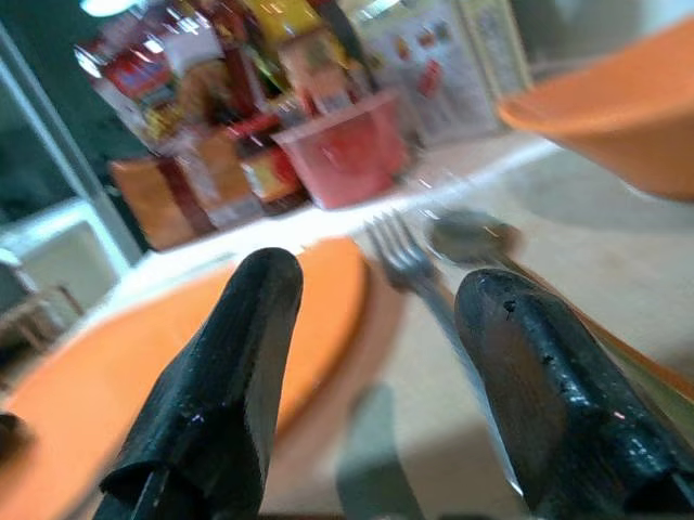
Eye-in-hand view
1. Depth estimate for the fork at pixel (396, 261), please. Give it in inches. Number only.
9.5
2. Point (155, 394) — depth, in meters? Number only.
0.063
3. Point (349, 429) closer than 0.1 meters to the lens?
No.
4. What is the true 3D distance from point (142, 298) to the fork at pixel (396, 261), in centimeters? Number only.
29.1
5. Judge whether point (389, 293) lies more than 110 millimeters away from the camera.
Yes.
